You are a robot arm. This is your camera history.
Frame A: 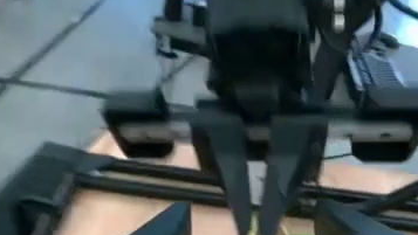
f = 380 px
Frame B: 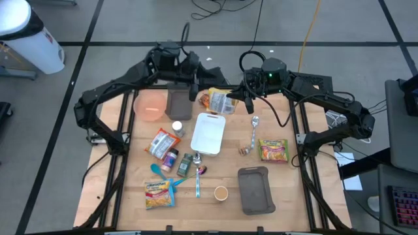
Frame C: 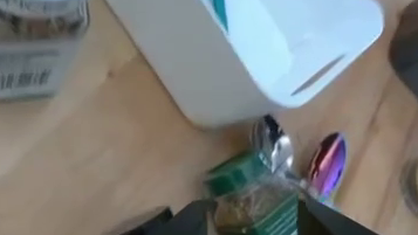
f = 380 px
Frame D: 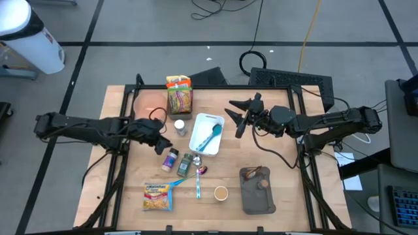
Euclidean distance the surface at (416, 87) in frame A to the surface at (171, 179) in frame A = 54.5 cm
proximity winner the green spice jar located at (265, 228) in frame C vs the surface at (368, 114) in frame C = The green spice jar located at (265, 228) in frame C
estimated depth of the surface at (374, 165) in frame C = 34.4 cm
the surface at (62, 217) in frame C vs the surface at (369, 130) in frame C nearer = The surface at (62, 217) in frame C
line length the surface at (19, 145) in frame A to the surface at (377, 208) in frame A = 195.6 cm
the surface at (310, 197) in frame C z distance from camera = 28.1 cm
